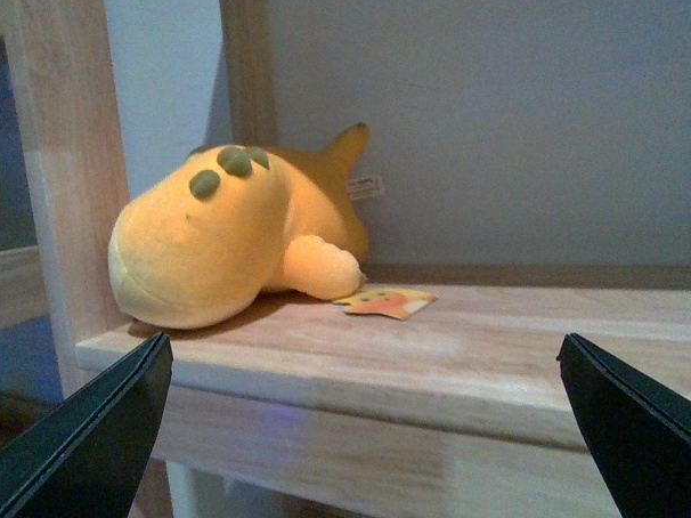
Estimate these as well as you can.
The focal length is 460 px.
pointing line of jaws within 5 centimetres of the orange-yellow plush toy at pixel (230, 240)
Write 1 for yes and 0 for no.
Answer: 0
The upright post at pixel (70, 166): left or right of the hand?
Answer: left
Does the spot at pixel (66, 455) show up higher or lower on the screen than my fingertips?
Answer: lower
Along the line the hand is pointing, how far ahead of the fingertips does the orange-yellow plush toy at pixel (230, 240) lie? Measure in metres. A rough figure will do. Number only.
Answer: 0.17
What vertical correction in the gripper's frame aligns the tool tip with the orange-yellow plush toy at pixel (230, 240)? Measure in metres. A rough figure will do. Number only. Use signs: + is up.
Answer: -0.07
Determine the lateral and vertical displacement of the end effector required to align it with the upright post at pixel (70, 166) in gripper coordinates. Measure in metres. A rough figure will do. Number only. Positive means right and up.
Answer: -0.18, -0.03
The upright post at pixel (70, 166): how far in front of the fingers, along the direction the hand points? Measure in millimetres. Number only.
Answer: 212
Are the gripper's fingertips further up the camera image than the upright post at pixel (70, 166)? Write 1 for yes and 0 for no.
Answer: 0
